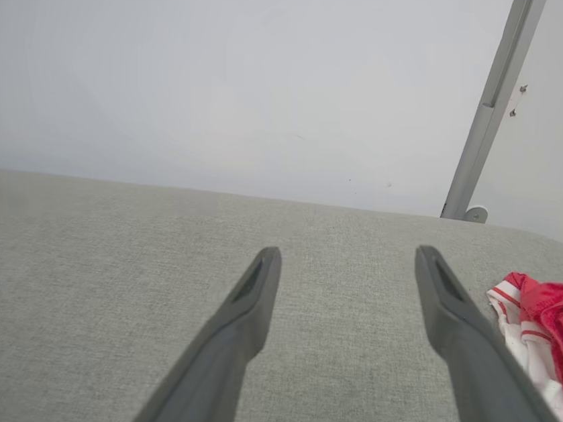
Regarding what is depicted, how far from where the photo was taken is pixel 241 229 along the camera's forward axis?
33.0 centimetres

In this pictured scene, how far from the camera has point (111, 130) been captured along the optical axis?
54.0cm

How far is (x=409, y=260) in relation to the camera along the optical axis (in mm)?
296

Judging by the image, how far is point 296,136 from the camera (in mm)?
507

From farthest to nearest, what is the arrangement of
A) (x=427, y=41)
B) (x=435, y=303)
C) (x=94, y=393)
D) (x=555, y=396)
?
(x=427, y=41) → (x=94, y=393) → (x=555, y=396) → (x=435, y=303)

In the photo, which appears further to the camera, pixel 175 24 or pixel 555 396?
pixel 175 24

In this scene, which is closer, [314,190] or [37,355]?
[37,355]

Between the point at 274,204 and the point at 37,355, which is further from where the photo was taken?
the point at 274,204

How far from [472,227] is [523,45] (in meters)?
0.30

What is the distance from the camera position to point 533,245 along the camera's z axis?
0.34 meters

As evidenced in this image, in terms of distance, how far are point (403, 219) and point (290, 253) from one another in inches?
5.74

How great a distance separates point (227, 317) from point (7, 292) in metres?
0.25

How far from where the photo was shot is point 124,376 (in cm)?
20.9

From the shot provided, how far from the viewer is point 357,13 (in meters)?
0.40

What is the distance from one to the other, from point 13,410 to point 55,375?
23 millimetres

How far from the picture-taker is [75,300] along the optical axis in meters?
0.25

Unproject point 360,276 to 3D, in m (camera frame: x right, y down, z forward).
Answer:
(0.067, 0.055, 0.276)

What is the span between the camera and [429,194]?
1.740ft

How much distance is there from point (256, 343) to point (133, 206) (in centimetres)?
31.5

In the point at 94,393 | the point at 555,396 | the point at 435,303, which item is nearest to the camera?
the point at 435,303

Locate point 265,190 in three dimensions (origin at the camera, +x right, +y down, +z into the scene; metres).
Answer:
(-0.025, -0.033, 0.565)

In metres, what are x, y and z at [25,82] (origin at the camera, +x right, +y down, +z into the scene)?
(-0.360, -0.183, 0.517)

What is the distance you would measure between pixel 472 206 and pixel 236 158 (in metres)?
0.43
